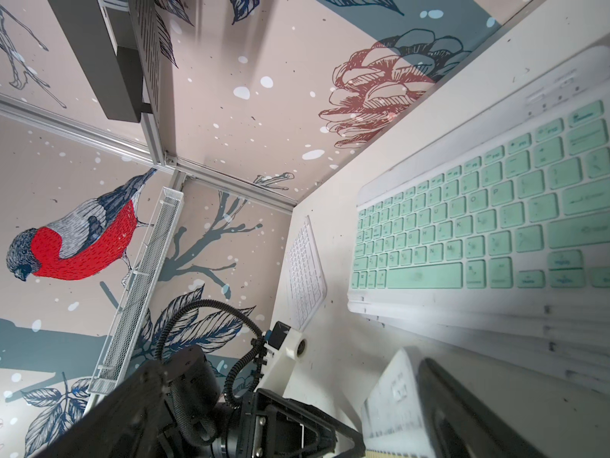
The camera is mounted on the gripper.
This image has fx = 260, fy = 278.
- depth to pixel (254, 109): 51.1 centimetres
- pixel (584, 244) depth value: 14.7 centimetres
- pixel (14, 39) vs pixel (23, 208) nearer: Pixel (14, 39)
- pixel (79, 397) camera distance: 58.0 centimetres
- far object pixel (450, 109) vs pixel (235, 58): Pixel (235, 58)
